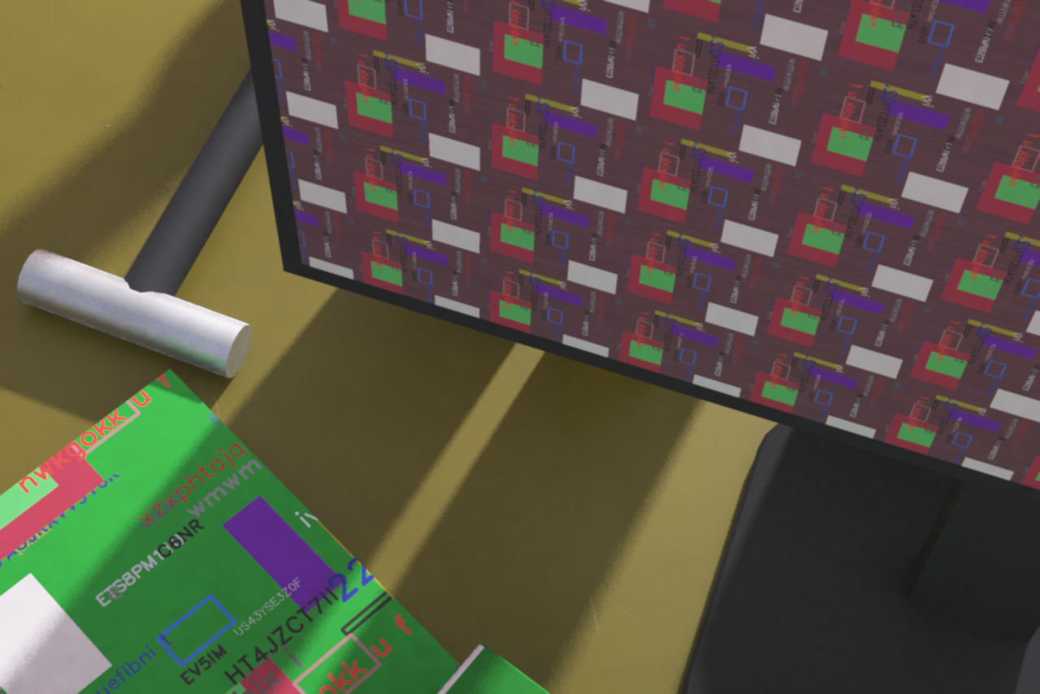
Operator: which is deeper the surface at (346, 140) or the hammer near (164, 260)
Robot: the hammer near (164, 260)
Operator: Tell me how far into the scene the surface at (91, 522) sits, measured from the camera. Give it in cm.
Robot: 86.6 cm
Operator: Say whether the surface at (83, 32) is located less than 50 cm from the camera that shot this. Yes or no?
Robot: no
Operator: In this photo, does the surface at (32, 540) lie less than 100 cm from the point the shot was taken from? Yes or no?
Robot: yes
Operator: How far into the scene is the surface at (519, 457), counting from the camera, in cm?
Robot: 90.0 cm
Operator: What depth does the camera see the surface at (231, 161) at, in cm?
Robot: 95.3 cm
